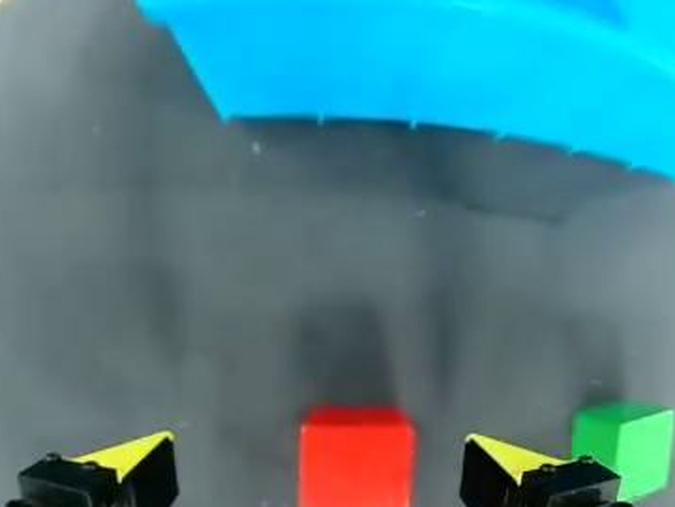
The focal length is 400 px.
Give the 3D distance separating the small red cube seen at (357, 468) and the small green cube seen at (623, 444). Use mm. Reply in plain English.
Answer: The distance of the small red cube seen at (357, 468) from the small green cube seen at (623, 444) is about 88 millimetres.
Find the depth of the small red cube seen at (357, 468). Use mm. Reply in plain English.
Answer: The small red cube seen at (357, 468) is at a depth of 91 millimetres.
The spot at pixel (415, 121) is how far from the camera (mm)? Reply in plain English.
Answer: From the viewpoint of this photo, the spot at pixel (415, 121) is 141 millimetres away.
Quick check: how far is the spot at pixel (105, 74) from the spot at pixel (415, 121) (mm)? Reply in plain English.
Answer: Straight-line distance, the spot at pixel (105, 74) to the spot at pixel (415, 121): 144 millimetres.
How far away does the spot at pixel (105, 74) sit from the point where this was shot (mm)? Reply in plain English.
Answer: In this image, the depth of the spot at pixel (105, 74) is roughly 153 millimetres.
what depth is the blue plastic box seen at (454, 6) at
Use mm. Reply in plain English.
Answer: The z-distance from the camera to the blue plastic box seen at (454, 6) is 78 millimetres.
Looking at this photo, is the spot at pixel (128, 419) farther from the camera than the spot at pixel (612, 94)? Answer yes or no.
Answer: yes
